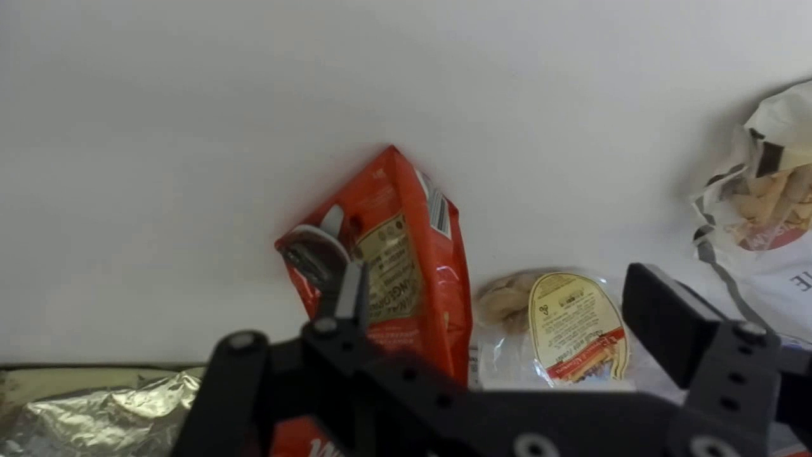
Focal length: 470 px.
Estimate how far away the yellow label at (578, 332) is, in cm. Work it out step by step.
True size ≈ 7.9 cm
Opposite edges: (573, 274), (583, 380)
Size in pixels = √((583 − 573)² + (380 − 274)²) = 106 px
Distance = focal length × true size / size in pixels = 470 × 7.9 / 106 = 35.0 cm
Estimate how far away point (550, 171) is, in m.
0.311
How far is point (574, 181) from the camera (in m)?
0.321
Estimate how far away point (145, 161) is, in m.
0.249
